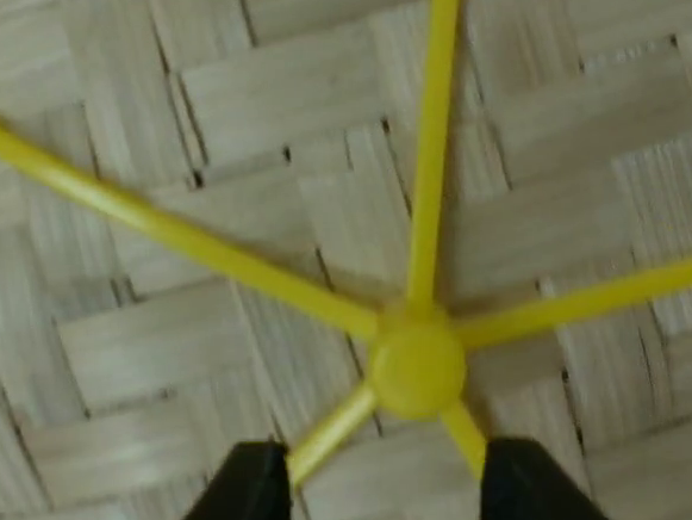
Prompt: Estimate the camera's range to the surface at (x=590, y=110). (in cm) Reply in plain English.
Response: The distance between the lens and the surface at (x=590, y=110) is 16.6 centimeters.

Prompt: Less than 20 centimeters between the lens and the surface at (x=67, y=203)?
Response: Yes.

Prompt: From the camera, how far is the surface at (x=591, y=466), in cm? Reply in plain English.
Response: From the viewpoint of this photo, the surface at (x=591, y=466) is 18.5 centimeters away.

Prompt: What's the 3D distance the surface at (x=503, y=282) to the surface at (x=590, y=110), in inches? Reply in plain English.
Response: A string stretched from the surface at (x=503, y=282) to the surface at (x=590, y=110) would measure 1.2 inches.

